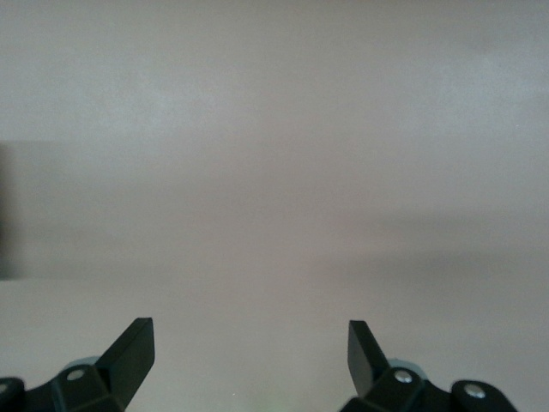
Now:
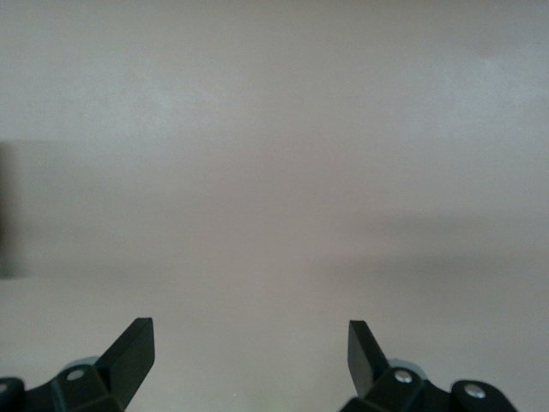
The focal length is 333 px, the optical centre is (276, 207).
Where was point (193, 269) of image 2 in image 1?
[191, 269]
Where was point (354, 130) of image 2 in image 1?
[352, 129]
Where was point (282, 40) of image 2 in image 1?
[279, 39]
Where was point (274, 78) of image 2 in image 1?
[271, 77]
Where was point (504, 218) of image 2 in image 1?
[503, 216]
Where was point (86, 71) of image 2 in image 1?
[82, 71]
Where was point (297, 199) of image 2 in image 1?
[294, 198]
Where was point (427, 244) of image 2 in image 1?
[425, 242]
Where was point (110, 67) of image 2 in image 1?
[106, 67]
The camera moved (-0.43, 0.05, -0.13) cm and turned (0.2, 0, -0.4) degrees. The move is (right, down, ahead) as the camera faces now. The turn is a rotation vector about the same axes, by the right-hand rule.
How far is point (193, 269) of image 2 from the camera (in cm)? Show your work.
Match in image 1: (191, 269)
Lens distortion: small
With the camera's turn undone = (191, 269) rotated by (-0.2, 0, 0.4) degrees = (191, 270)
Shift in x = 191 − 193 = -2 px, too small to triangulate
Depth by eye ≈ 60.5 cm
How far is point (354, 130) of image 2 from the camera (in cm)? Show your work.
Match in image 1: (352, 129)
Lens distortion: small
With the camera's turn undone = (352, 129) rotated by (-0.2, 0, 0.4) degrees = (352, 131)
Shift in x = 352 − 354 = -2 px, too small to triangulate
Depth by eye ≈ 55.4 cm
